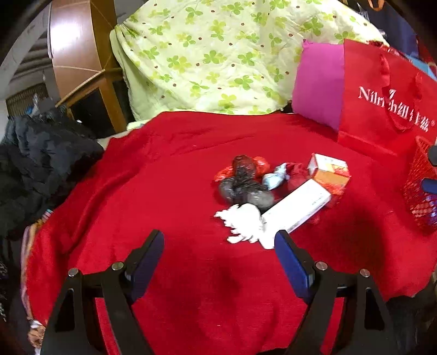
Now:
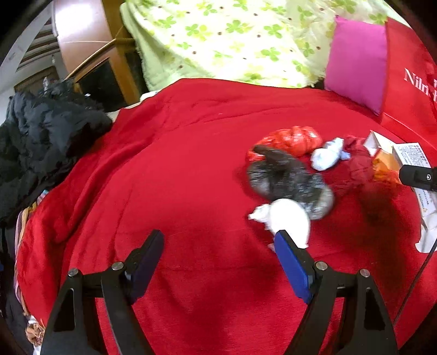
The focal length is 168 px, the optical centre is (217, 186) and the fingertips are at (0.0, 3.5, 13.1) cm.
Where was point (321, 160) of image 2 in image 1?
[268, 182]
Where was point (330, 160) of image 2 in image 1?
[275, 182]
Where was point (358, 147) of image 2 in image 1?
[295, 171]
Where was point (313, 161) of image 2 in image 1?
[262, 183]
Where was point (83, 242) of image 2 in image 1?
[86, 252]
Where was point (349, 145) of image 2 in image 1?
[289, 170]
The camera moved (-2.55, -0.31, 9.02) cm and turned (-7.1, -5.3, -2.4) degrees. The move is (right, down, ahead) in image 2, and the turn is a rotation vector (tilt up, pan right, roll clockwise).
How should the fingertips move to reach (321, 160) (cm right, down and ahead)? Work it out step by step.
Match in image 1: (268, 182)
Lens distortion: too large to triangulate
Estimated depth ≈ 20.0 cm
Right of the camera ≈ 14.6 cm
Down from the camera ≈ -3.7 cm
Offset = (right, down, depth) − fingertips = (14.6, -3.7, 20.0) − (0.0, 3.5, 13.1) = (14.6, -7.2, 6.9) cm
Is that point where the fingertips would close? no
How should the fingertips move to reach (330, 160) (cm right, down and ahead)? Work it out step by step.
Match in image 1: (275, 182)
Lens distortion: too large to triangulate
Estimated depth ≈ 19.7 cm
Right of the camera ≈ 16.1 cm
Down from the camera ≈ -3.7 cm
Offset = (right, down, depth) − fingertips = (16.1, -3.7, 19.7) − (0.0, 3.5, 13.1) = (16.1, -7.2, 6.6) cm
Is that point where the fingertips would close? no
